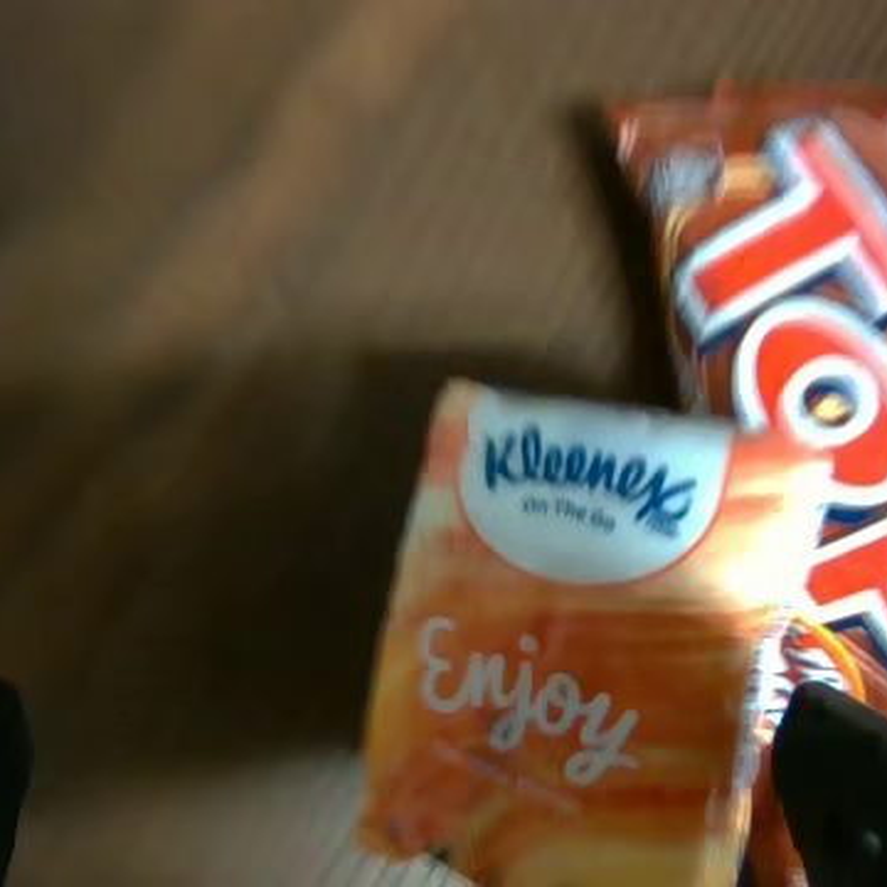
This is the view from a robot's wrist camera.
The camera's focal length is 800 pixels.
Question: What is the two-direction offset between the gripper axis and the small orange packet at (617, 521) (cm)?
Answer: You'd go 2.9 centimeters to the right and 1.9 centimeters up.

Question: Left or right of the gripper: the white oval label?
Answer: My answer: right.

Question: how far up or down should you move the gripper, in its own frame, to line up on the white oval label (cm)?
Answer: Around 2.2 centimeters up, I think.

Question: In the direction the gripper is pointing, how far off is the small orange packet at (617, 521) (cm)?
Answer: I'd say 1.6 centimeters.

